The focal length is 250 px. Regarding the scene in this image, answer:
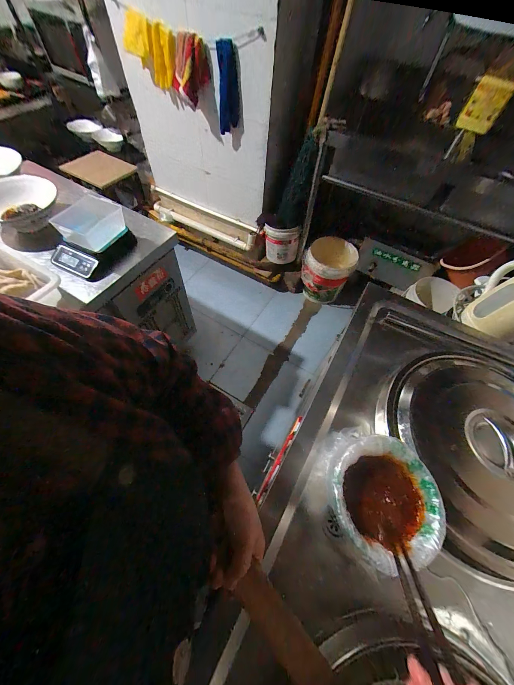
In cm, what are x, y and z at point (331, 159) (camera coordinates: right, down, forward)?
(34.0, -84.8, 112.0)

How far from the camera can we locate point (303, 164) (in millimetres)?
1119

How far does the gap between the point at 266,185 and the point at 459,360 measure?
3.850ft

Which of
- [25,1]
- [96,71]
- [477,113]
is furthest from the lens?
[25,1]

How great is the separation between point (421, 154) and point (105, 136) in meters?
1.881

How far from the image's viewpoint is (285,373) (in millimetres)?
1441

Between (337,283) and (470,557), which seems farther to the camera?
(337,283)

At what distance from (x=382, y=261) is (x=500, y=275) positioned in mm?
772

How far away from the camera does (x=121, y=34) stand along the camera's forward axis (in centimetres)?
133.2

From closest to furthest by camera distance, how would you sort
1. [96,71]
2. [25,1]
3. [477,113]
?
1. [477,113]
2. [96,71]
3. [25,1]

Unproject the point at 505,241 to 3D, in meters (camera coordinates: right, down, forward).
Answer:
(1.124, -0.466, 1.103)

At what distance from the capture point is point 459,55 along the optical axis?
996 millimetres

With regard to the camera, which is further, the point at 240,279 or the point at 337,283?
the point at 240,279

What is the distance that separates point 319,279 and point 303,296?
0.649ft

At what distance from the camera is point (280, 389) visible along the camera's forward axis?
4.542ft

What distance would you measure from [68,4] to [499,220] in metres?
2.373

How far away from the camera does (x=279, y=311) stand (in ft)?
5.338

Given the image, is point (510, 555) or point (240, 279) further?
point (240, 279)

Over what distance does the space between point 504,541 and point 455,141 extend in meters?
1.543

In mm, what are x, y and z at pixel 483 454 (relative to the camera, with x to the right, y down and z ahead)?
(427, 210, 465)

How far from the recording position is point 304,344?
1531 mm

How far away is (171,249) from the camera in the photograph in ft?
2.935

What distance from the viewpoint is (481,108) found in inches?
39.66
